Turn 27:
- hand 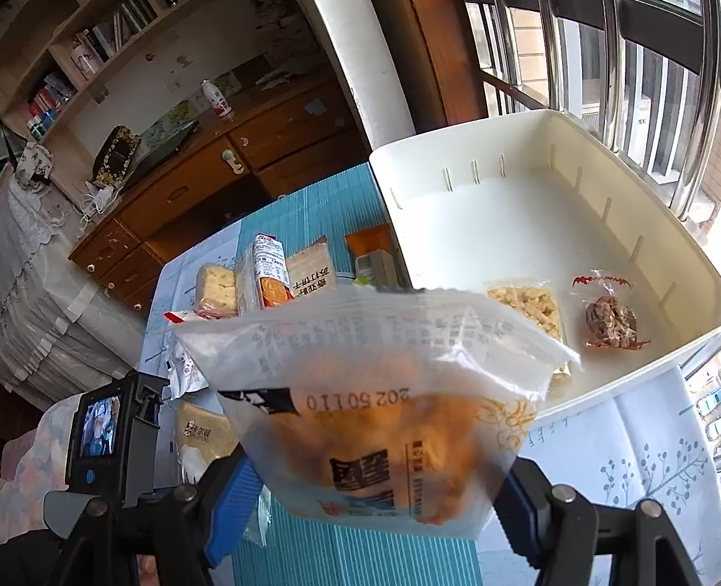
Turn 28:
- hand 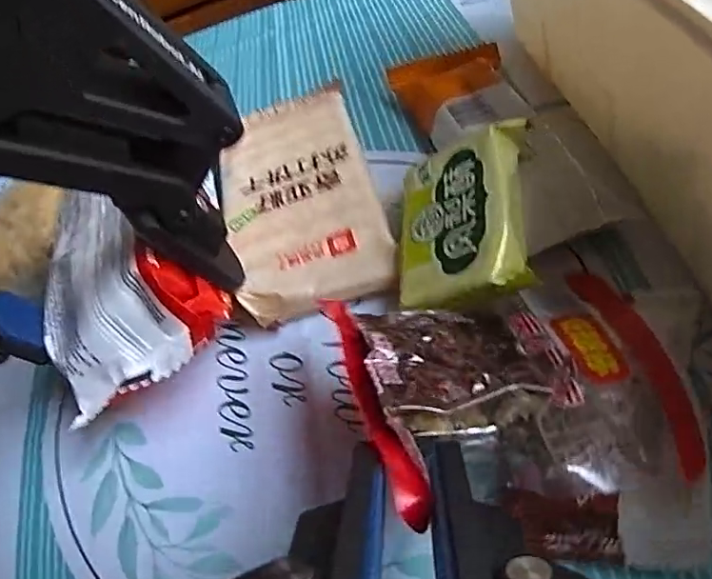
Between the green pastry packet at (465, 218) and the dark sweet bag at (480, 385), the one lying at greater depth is the green pastry packet.
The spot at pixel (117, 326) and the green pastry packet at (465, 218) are 0.11 m apart.
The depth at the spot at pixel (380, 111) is 0.26 m.
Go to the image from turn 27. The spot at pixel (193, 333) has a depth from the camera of 0.08 m.
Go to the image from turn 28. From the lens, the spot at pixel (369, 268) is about 0.19 m away.
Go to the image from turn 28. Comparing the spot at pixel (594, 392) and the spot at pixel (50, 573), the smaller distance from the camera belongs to the spot at pixel (594, 392).
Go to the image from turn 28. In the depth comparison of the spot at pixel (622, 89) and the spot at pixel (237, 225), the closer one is the spot at pixel (622, 89).
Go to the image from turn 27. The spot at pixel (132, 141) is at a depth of 1.12 m.
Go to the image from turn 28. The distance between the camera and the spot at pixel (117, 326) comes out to 0.16 m.
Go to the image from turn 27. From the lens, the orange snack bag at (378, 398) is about 0.07 m away.
